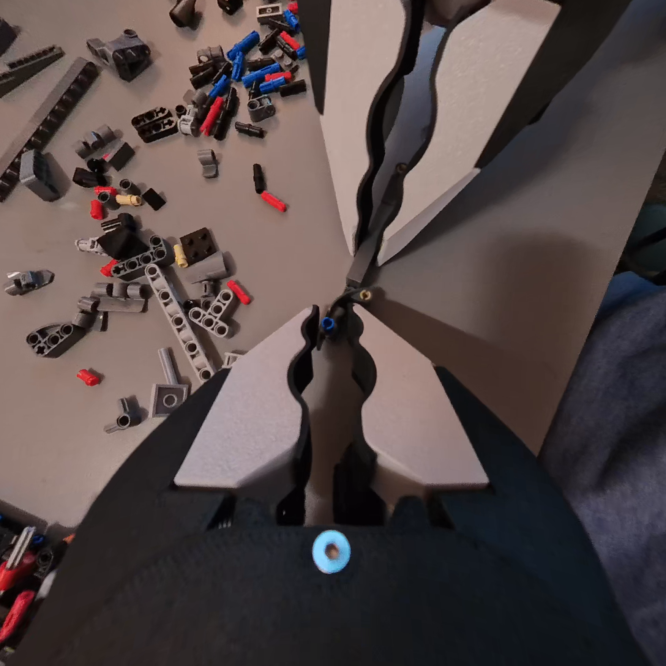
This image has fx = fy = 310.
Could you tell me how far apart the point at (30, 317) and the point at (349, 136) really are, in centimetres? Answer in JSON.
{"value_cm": 19.3}
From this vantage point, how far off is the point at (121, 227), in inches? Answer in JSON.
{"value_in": 6.4}
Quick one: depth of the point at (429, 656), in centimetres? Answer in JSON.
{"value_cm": 3.8}
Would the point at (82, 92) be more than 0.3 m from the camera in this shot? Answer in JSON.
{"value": false}
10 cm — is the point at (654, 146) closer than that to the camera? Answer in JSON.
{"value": false}
